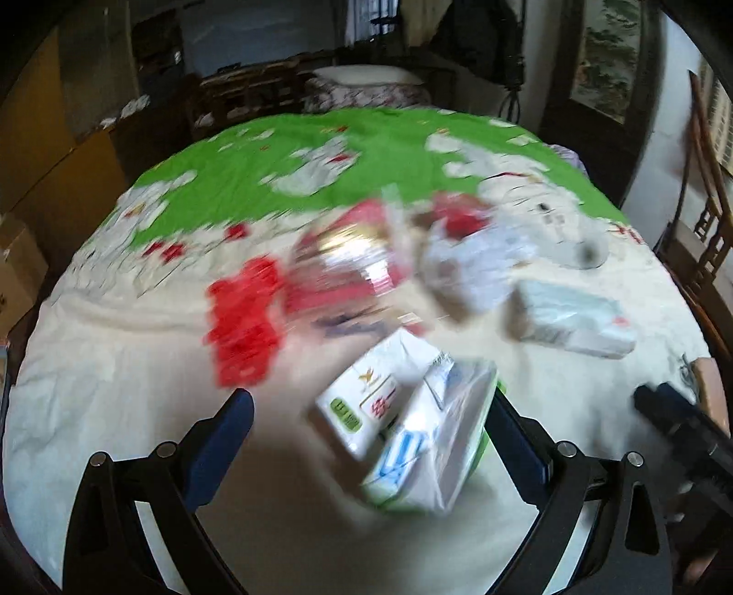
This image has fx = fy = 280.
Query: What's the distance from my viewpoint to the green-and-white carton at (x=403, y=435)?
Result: It's about 8.5 cm away.
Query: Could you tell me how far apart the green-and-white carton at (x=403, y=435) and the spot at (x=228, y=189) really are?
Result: Looks like 32.3 cm.
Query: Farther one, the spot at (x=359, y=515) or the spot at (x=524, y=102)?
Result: That would be the spot at (x=524, y=102).
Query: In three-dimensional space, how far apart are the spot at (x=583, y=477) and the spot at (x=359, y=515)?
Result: approx 9.6 cm
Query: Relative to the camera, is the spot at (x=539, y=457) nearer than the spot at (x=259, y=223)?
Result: Yes
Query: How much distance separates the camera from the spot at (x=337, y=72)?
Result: 136.1 cm.
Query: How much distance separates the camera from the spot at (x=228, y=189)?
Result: Estimated at 28.3 cm.
